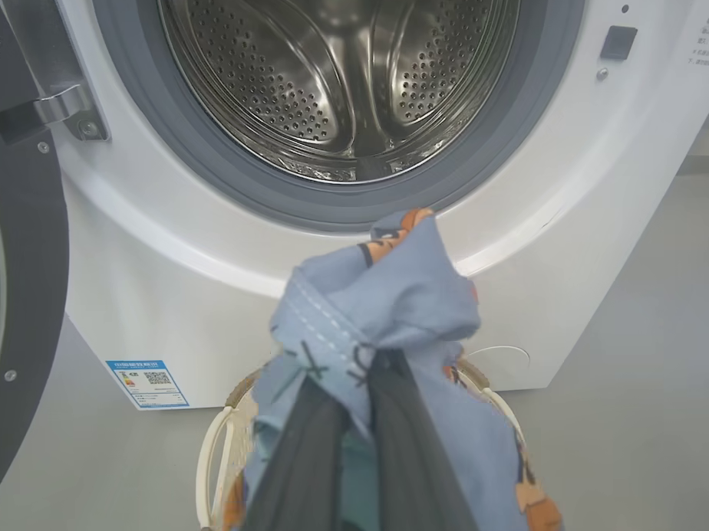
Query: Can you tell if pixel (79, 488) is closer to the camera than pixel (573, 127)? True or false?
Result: false
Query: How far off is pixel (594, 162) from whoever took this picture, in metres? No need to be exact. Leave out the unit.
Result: 0.31
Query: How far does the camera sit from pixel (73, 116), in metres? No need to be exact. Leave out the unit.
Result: 0.26
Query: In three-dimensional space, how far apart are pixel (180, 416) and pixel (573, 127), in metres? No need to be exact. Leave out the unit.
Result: 0.58
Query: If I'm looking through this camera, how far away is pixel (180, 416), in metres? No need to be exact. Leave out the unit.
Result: 0.54
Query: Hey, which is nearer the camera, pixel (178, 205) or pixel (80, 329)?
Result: pixel (178, 205)
